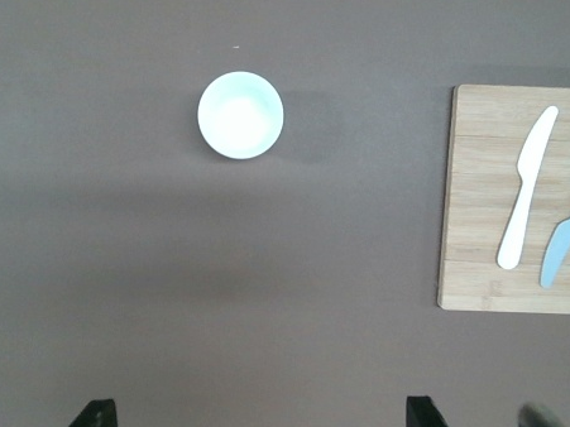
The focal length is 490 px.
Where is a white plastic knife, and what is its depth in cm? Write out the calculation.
Location: (533, 149)
Edge pixels: (503, 268), (545, 110)
Size in the image = sqrt((545 - 503)^2 + (268 - 110)^2) = 163 px
Real size ≈ 16.9 cm
Depth = focal length * real size / size in the image = 490 * 16.9 / 163 = 50.8 cm
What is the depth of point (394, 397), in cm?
55.6
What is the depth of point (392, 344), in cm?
54.8
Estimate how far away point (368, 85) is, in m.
0.512
